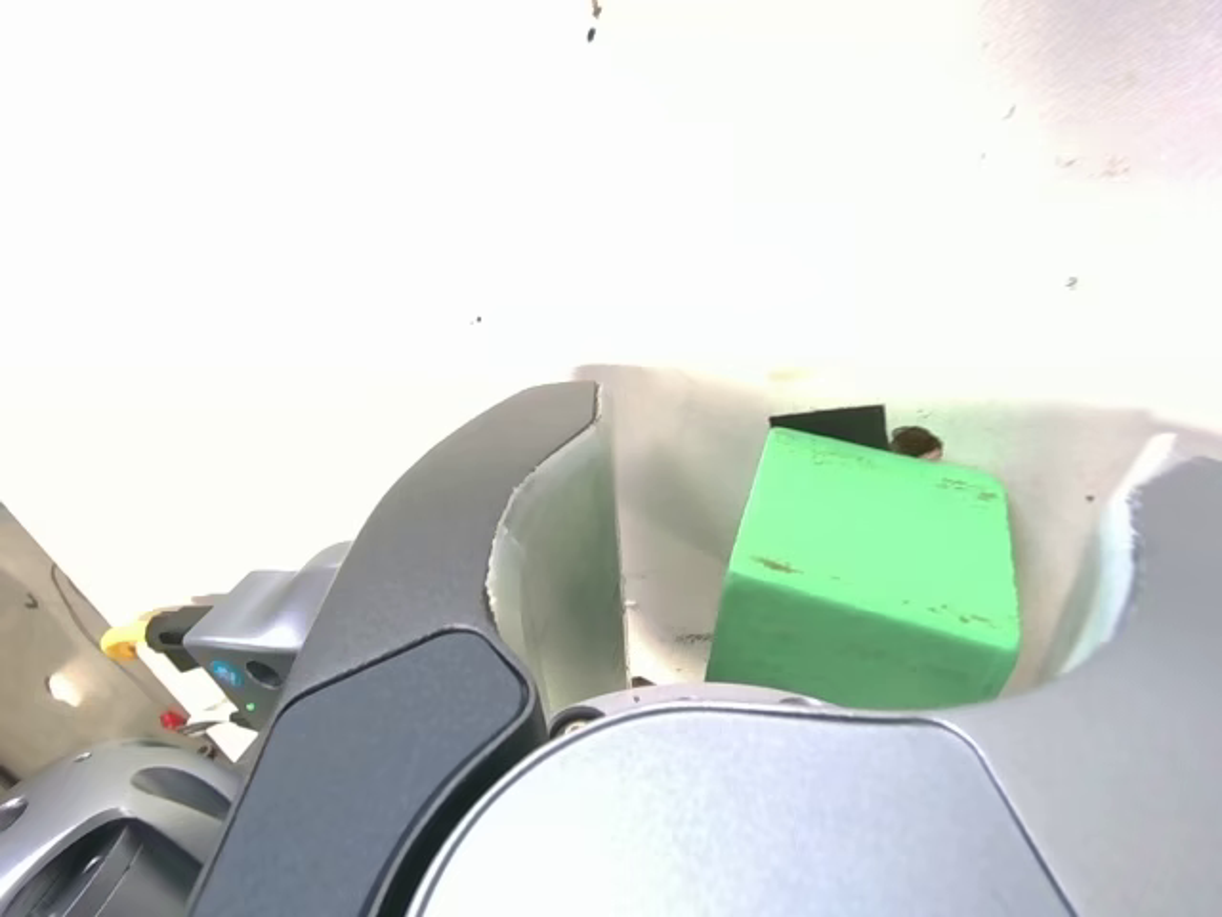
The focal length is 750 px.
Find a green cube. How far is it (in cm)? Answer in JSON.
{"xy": [875, 574], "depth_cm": 10.7}
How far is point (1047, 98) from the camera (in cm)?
9.5
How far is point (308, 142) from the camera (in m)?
0.136
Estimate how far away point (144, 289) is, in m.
0.174
